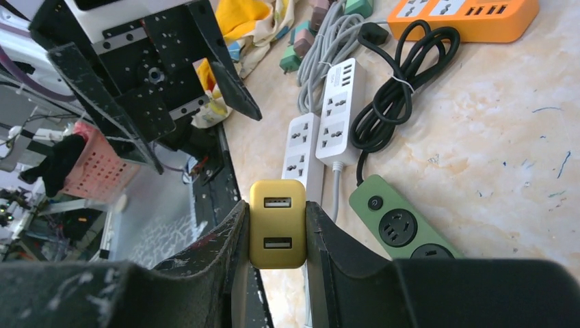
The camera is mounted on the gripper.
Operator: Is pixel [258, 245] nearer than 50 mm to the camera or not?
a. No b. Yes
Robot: a
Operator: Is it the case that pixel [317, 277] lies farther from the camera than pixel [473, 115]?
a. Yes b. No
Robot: b
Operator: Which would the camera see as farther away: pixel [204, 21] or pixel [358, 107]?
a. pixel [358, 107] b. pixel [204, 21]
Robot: a
